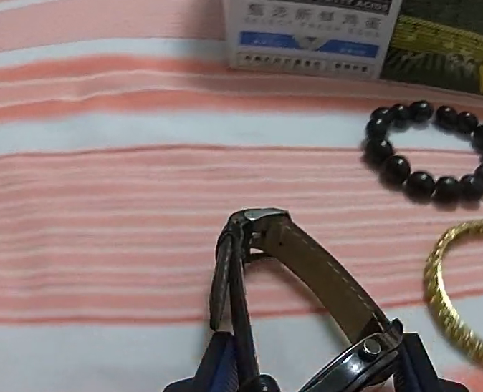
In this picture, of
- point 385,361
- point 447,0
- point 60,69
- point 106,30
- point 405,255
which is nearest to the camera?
point 385,361

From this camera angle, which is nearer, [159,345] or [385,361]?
[385,361]

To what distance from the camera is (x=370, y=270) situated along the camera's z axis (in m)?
0.152

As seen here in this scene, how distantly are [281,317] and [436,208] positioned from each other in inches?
3.41

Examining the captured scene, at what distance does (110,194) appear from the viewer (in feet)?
0.563

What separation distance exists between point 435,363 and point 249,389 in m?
0.067

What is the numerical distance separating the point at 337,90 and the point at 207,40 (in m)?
0.091

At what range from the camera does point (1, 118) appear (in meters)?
0.206

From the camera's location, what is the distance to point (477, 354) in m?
0.126

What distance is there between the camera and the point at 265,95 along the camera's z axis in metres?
0.225

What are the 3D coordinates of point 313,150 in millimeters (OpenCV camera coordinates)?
(32, -21, 196)

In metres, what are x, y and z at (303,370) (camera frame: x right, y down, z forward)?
(0.018, 0.052, 0.124)

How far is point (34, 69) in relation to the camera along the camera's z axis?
239mm

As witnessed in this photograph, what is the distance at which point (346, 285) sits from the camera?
0.127 metres

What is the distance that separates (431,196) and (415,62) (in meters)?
0.096

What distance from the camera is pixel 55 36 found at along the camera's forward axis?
26.9 centimetres

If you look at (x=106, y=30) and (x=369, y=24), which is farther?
(x=106, y=30)
